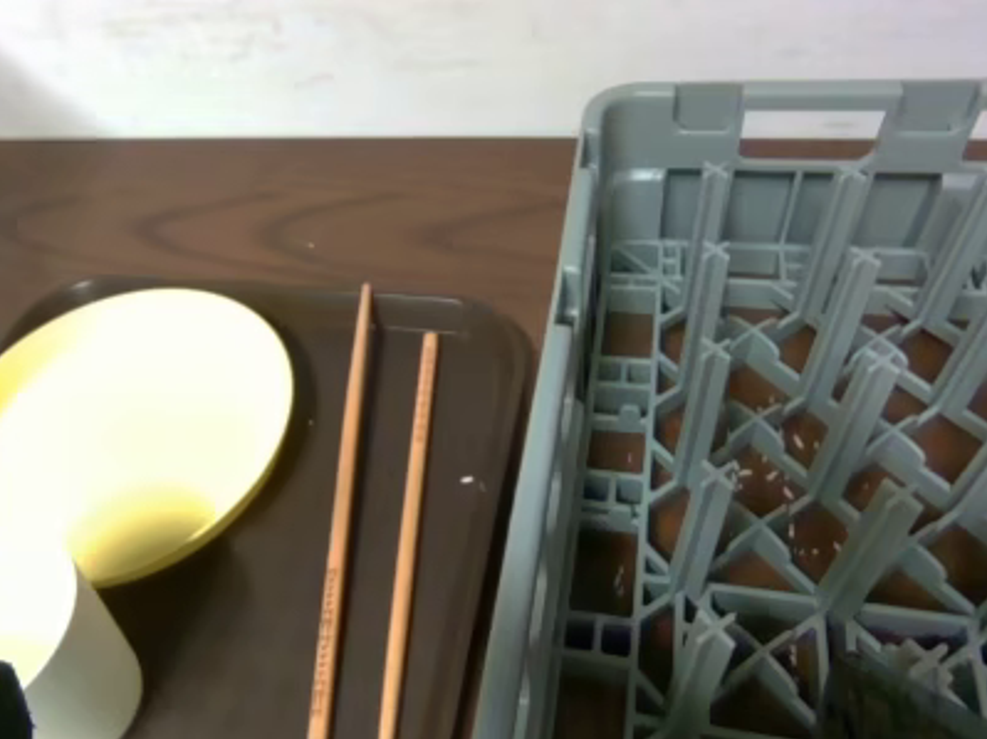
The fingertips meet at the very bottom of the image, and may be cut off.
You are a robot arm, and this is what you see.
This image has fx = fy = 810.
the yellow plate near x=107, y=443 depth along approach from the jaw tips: 30.0 centimetres
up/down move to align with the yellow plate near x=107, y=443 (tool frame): down by 10.2 centimetres
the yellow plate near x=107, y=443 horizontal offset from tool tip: left by 15.5 centimetres
